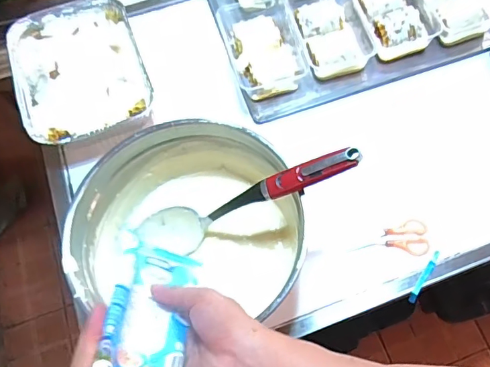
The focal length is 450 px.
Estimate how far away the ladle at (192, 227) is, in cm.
55.0
